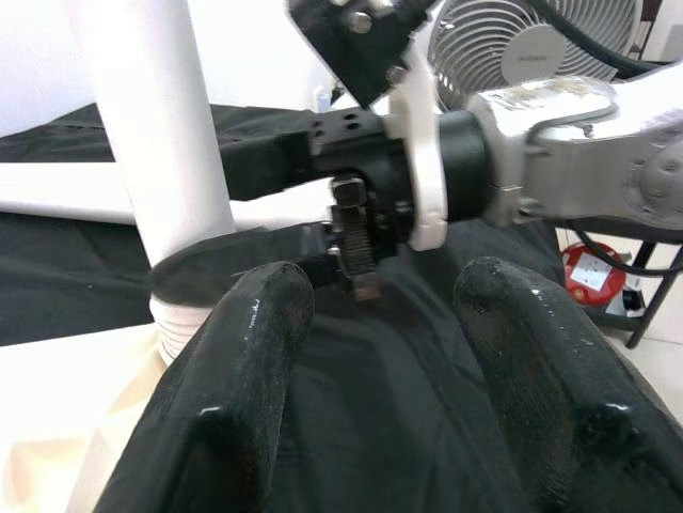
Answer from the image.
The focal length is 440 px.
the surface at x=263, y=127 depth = 20.5 in
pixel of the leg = x=155, y=138
